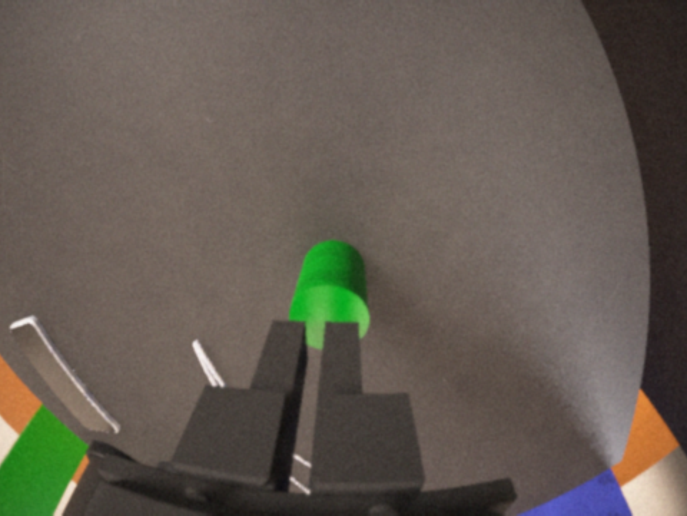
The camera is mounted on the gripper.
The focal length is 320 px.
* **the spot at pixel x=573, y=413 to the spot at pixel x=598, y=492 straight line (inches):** 18
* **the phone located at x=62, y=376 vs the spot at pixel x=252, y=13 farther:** phone located at x=62, y=376
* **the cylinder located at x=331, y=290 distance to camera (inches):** 4
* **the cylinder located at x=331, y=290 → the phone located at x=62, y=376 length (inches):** 11
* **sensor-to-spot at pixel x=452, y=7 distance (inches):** 4
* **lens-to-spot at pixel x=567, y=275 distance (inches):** 6
